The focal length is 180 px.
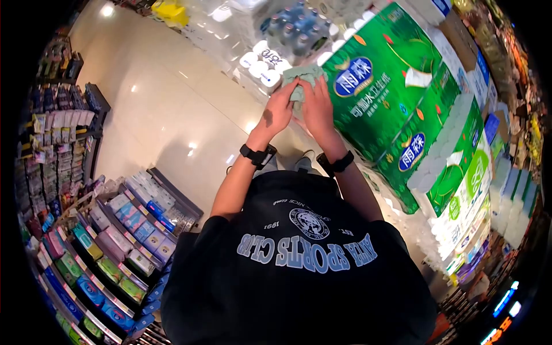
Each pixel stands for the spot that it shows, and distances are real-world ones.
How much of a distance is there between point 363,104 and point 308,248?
1.339 feet

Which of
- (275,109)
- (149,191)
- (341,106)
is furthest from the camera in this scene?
(149,191)

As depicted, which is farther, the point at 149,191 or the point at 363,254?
the point at 149,191

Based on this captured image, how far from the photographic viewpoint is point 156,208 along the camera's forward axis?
1.24m

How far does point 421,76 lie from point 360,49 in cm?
27.3

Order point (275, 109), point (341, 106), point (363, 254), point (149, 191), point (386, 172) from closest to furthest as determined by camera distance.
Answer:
point (363, 254) < point (275, 109) < point (341, 106) < point (386, 172) < point (149, 191)

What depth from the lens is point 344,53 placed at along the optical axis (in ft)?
1.29

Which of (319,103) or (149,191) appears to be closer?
(319,103)

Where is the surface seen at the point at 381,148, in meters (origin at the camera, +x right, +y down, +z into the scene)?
(0.287, -0.077, 0.475)

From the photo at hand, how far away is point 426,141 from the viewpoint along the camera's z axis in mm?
486

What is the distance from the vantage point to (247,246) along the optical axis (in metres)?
0.26

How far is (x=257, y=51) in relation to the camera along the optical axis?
72.5 centimetres

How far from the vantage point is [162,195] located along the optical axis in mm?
1386

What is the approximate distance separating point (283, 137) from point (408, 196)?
1131 millimetres

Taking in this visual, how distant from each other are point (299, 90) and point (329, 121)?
0.10 metres

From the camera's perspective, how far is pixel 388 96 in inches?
17.10

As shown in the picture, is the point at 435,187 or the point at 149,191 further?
the point at 149,191

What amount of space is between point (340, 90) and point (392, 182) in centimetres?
34.1

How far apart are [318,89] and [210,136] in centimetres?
152.7

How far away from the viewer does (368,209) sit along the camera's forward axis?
0.38 metres

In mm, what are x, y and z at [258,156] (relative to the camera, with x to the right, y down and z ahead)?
(-63, -40, 402)

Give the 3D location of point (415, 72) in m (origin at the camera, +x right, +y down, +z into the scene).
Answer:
(0.458, -0.359, 0.421)

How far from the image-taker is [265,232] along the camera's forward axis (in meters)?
0.30
